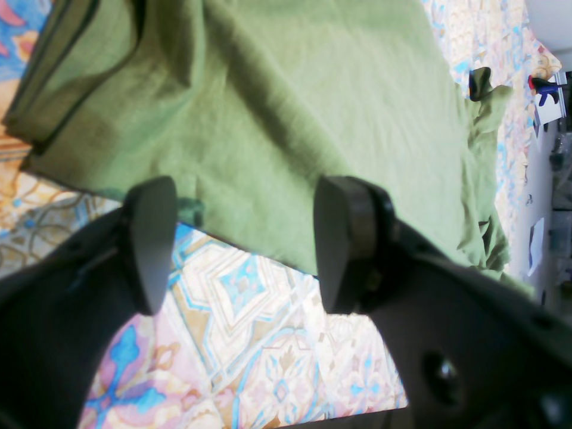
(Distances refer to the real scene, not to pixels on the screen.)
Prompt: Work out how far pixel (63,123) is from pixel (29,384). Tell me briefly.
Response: The straight-line distance between pixel (63,123) and pixel (29,384) is 4.0 inches.

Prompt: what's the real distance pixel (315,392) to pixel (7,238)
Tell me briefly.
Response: The distance separating pixel (315,392) and pixel (7,238) is roughly 9.3 inches.

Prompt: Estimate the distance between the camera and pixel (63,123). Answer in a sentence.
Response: Seen from the camera, pixel (63,123) lies at a depth of 4.7 inches.

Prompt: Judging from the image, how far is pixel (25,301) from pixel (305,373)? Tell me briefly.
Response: The distance from pixel (25,301) to pixel (305,373) is 9.0 inches.

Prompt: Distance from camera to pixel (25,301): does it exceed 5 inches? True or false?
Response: false

